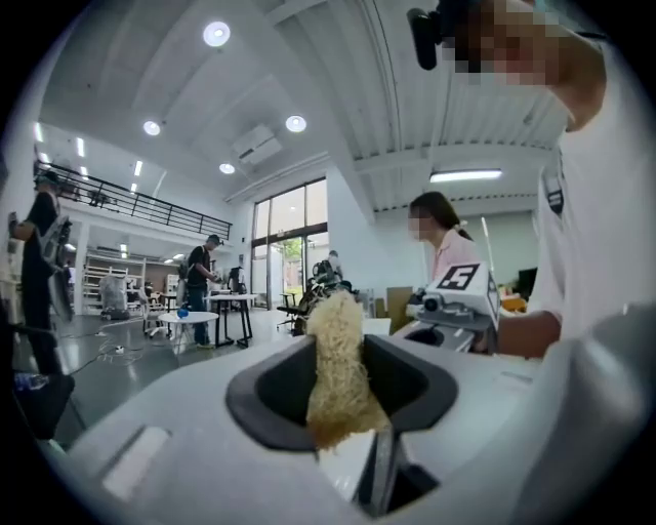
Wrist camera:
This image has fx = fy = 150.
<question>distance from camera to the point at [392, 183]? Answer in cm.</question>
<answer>258.0 centimetres</answer>
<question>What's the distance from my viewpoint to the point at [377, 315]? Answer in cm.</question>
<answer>337.1 centimetres</answer>
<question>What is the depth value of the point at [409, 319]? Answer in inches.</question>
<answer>123.5 inches</answer>
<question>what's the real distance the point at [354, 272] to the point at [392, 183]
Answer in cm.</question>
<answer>222.8 centimetres</answer>
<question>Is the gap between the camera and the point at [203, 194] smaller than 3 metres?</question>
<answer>no</answer>
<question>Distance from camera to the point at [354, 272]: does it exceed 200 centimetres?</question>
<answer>yes</answer>
